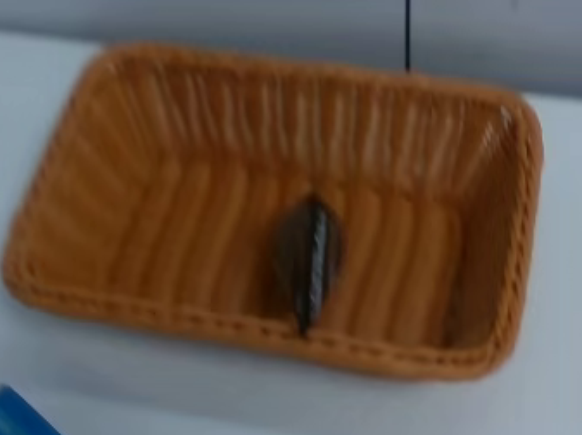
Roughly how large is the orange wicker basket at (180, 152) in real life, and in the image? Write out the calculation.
Actual span ≈ 29.7 cm
Edge pixels: (39, 168), (530, 245)
Span in the image = √((530 - 39)² + (245 - 168)²) = 497 px
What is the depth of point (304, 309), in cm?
56.1
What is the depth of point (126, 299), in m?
0.578
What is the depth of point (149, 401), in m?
0.640
